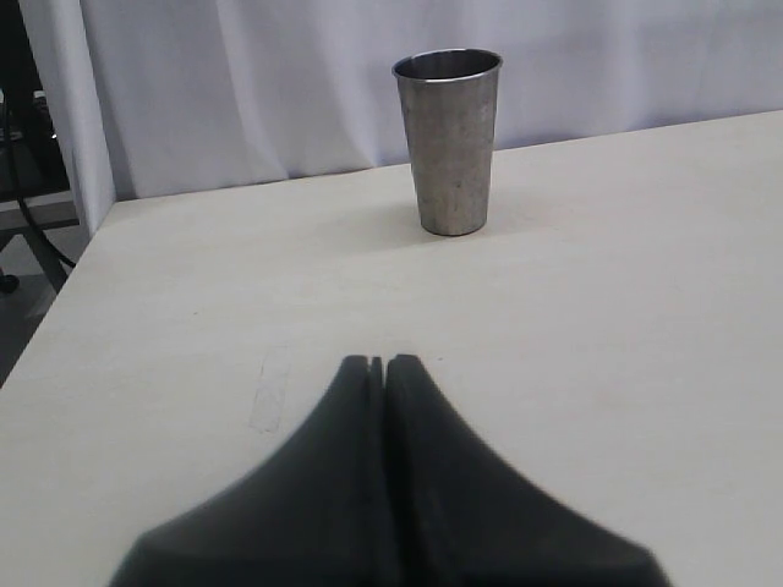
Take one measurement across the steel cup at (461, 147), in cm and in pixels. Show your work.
True size ≈ 16.1 cm
Opposite edges: (444, 49), (477, 230)
Apparent size = √((477 − 444)² + (230 − 49)²) = 184 px
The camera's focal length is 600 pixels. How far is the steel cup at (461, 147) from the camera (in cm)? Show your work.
Distance = focal length × true size ÷ apparent size = 600 × 16.1 ÷ 184 = 52.5 cm
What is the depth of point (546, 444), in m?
0.336
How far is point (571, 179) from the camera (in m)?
0.612
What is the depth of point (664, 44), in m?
0.660
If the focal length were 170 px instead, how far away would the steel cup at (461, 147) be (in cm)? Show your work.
Distance = focal length × true size ÷ apparent size = 170 × 16.1 ÷ 184 = 14.9 cm
